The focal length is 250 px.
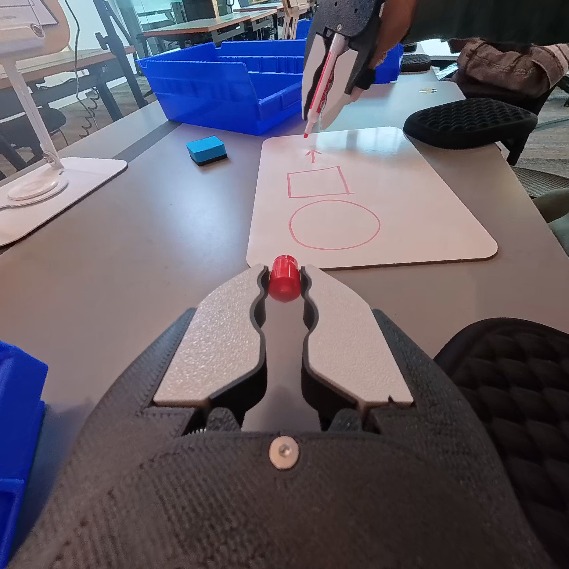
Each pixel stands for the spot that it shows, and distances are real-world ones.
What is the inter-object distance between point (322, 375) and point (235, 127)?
517 millimetres

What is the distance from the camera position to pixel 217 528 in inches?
1.59

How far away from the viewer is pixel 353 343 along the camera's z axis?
0.263 ft

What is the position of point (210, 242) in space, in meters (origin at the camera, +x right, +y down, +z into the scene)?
(-0.079, -0.045, 0.262)

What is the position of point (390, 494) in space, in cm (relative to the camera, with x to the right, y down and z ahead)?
(1.9, 3.8, 4.4)

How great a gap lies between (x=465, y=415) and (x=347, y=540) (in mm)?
41

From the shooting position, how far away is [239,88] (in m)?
0.397

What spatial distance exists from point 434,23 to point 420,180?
19.5cm

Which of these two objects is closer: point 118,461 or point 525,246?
point 118,461

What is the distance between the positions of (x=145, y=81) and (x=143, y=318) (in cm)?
522.6

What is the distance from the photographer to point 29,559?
4.0 cm

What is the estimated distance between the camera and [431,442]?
5.5cm

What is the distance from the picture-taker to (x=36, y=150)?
1.926m

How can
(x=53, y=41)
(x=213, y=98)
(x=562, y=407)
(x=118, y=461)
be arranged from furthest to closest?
(x=213, y=98)
(x=53, y=41)
(x=562, y=407)
(x=118, y=461)

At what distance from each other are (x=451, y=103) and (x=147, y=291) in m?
0.552

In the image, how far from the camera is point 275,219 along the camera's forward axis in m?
0.277

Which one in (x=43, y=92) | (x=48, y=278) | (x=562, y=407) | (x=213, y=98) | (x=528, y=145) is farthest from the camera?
(x=528, y=145)

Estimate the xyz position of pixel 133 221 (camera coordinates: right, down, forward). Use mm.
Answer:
(-184, -78, 301)

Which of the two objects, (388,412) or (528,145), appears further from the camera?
(528,145)

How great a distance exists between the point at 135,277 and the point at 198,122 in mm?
424

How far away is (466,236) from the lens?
0.232m

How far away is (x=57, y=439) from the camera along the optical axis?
15.1cm

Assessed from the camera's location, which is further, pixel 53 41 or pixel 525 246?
pixel 53 41
